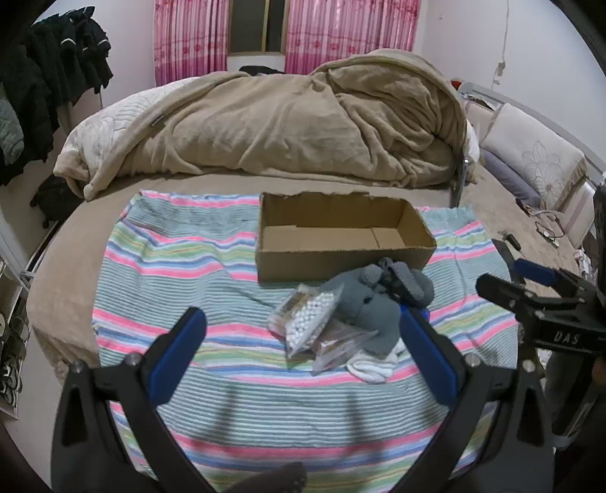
what is distance of the point at (451, 286) to the camera
[centimetres]
33.0 cm
How much farther off is the point at (156, 299) than the point at (391, 323) (centimetres)?
5.3 cm
Could you check which is nearer to the camera, the point at (406, 213) or the point at (474, 348)?
the point at (474, 348)
Tell me the distance from the camera to the point at (258, 253). [centimetres]
27.1 cm
What distance is there between the point at (451, 286) and the point at (406, 213) (centimetres)?
15.3 cm
